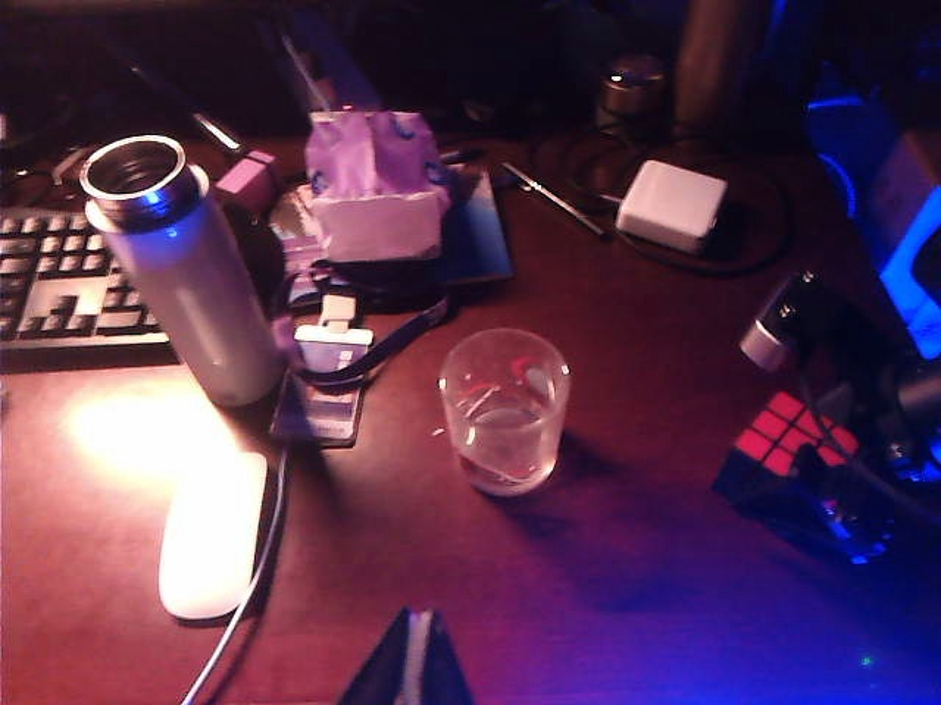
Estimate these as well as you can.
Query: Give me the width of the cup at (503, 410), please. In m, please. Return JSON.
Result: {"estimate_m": 0.078}
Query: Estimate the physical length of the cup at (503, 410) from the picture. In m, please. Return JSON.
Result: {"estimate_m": 0.113}
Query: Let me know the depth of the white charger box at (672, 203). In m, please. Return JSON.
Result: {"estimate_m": 0.592}
